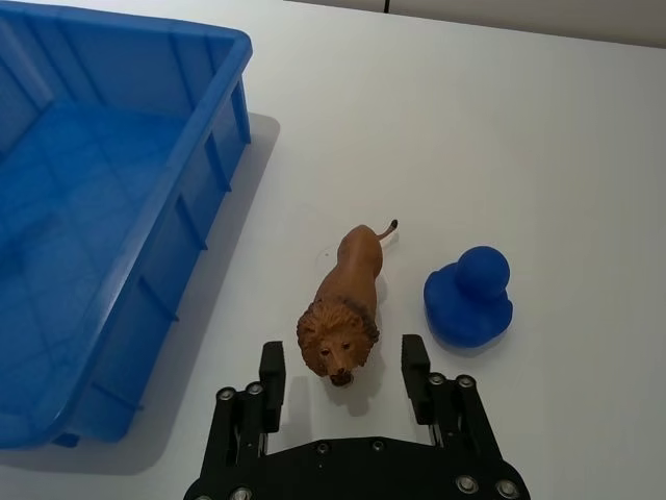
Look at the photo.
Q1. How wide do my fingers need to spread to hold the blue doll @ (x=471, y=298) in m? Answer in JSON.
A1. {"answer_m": 0.04}

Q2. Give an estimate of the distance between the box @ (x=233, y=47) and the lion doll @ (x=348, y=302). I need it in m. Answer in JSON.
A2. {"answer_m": 0.17}

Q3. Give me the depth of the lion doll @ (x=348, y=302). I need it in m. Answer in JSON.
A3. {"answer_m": 0.17}

